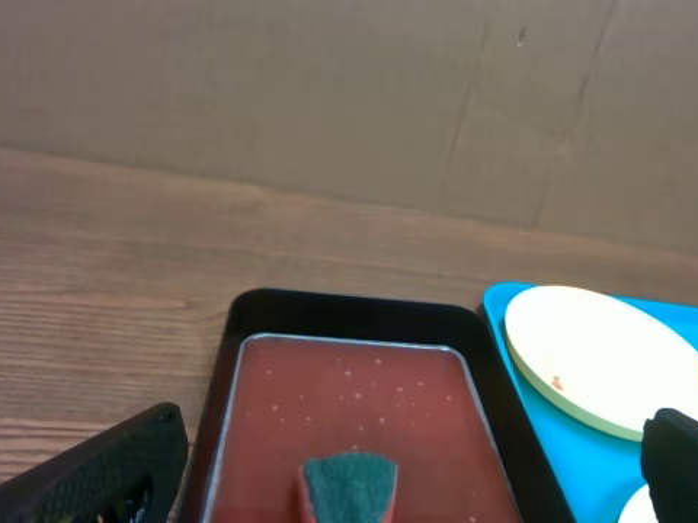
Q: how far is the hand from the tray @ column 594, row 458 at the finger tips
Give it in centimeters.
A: ~27.8 cm
